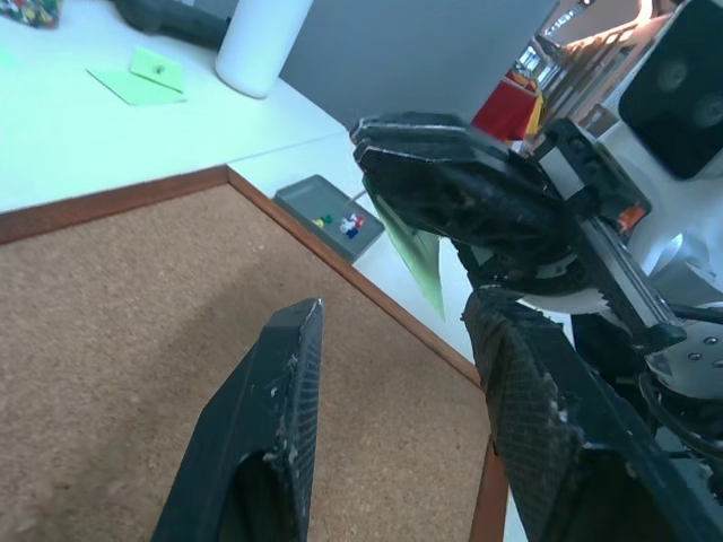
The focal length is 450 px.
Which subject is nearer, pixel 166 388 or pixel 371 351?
pixel 166 388

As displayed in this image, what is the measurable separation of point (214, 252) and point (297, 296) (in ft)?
0.193

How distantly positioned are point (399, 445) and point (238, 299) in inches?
4.76

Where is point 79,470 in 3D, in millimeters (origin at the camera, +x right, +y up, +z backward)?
(-98, -68, -154)

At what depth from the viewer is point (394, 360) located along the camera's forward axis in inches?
11.67

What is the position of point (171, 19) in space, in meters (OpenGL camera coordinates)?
(-0.229, 0.308, -0.532)

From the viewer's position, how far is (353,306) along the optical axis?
12.45 inches

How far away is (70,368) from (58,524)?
0.195 feet

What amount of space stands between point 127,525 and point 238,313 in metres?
0.119

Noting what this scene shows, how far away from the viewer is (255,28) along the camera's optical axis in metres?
0.508

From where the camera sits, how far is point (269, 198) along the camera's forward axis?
39.2 cm

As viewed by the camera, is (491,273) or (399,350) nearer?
(491,273)

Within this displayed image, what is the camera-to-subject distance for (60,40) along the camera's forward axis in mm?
399

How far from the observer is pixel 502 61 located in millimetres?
674

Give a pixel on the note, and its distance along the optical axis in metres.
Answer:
(411, 242), 0.129 metres

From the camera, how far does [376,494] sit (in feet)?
0.697

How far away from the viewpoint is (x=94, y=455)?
16.0 cm

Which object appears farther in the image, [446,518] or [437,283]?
[446,518]
